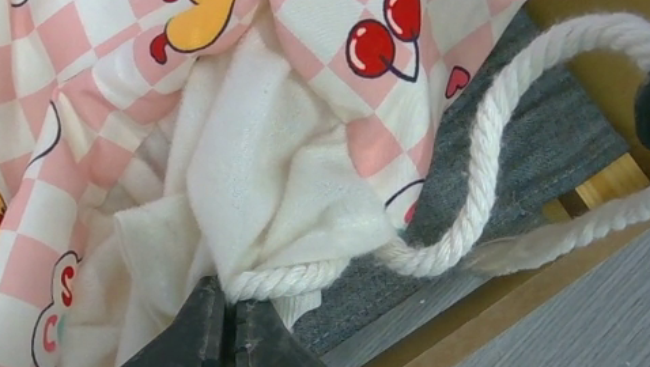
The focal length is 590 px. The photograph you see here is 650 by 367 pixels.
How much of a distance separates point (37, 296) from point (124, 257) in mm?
24

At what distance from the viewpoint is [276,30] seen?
0.430ft

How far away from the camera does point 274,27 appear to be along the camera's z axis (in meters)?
0.134

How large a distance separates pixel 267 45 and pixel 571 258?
13.8 centimetres

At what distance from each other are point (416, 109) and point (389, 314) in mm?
104

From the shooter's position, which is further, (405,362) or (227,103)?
(405,362)

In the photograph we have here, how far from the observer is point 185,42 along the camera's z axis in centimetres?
13.8

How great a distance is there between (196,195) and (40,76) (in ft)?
0.260

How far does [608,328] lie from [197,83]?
0.892 feet

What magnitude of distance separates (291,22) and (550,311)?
0.806 ft

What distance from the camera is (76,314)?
151 millimetres

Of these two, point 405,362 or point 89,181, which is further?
point 405,362

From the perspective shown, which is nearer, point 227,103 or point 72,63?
point 227,103

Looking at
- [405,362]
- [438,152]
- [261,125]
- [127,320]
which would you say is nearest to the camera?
[261,125]

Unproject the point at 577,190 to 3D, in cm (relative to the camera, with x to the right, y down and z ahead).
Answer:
(9.7, 0.3, 24.7)

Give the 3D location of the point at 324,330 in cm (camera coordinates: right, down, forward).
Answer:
(-0.1, 5.4, 21.3)

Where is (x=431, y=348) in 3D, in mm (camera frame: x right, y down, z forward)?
(34, 53, 192)

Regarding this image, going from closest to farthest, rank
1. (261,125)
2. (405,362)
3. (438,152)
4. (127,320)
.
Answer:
(261,125), (127,320), (405,362), (438,152)

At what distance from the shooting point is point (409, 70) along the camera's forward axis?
140 millimetres

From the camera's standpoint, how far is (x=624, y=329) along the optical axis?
1.066ft

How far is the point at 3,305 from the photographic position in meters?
0.130

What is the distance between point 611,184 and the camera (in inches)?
9.89

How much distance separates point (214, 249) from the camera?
125 millimetres
